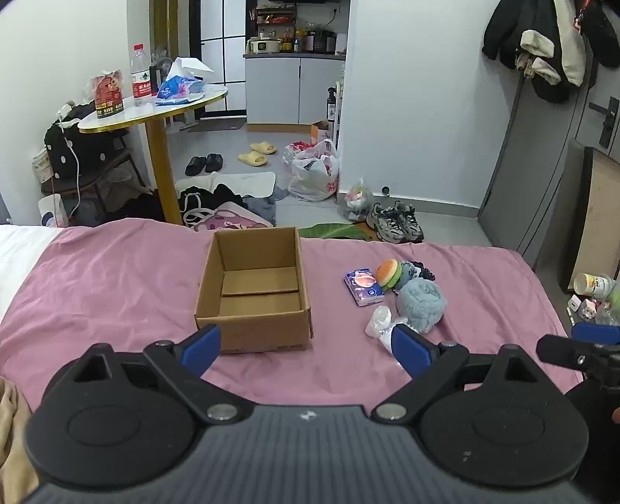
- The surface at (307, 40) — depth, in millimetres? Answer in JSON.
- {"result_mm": 2020}
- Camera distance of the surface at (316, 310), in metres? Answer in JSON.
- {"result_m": 0.475}
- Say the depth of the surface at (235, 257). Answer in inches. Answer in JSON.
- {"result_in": 20.4}
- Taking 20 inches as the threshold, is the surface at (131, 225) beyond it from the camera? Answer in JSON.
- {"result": true}
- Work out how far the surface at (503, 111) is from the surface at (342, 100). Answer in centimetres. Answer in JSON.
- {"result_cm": 86.0}
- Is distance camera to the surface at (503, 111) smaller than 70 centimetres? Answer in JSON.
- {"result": false}
